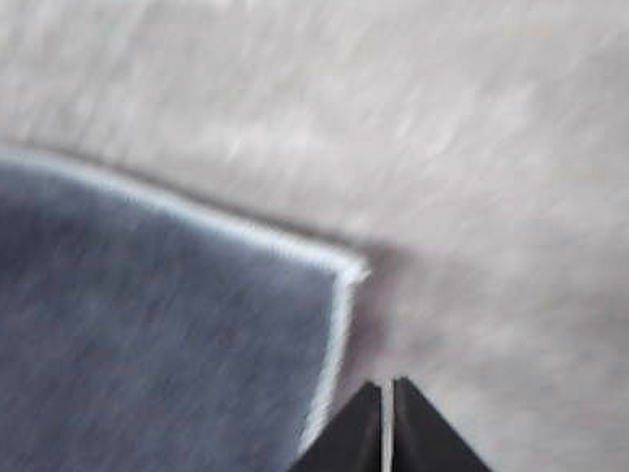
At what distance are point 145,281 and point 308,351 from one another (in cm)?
7.6

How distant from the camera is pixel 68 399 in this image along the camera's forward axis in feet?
0.90

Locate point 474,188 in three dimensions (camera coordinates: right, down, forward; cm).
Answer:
(5.0, -1.5, 22.7)

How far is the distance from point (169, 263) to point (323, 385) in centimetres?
8.1

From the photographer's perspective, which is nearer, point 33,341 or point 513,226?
point 513,226

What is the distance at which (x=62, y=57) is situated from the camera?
0.35 m

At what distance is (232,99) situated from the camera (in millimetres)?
289

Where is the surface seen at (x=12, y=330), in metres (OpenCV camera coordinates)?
(-0.117, 0.037, 0.300)

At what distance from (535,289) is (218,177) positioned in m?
0.13

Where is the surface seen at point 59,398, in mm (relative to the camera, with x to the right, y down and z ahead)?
(-92, 59, 278)

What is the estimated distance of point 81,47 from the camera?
34.4 cm

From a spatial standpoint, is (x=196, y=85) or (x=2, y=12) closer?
(x=196, y=85)

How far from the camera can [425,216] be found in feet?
0.76

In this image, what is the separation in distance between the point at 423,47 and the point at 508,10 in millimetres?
31

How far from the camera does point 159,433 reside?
252 millimetres

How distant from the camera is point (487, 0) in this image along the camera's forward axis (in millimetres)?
249

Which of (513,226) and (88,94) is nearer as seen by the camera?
(513,226)

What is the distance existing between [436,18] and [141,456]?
0.18 meters

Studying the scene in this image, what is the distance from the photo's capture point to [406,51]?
0.846 ft

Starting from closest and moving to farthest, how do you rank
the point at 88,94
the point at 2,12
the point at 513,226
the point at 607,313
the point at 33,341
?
the point at 607,313 < the point at 513,226 < the point at 33,341 < the point at 88,94 < the point at 2,12

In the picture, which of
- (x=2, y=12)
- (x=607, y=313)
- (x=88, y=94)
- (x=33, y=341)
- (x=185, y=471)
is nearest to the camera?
(x=607, y=313)

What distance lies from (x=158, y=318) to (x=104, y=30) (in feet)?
0.48

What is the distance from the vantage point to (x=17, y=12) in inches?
14.86
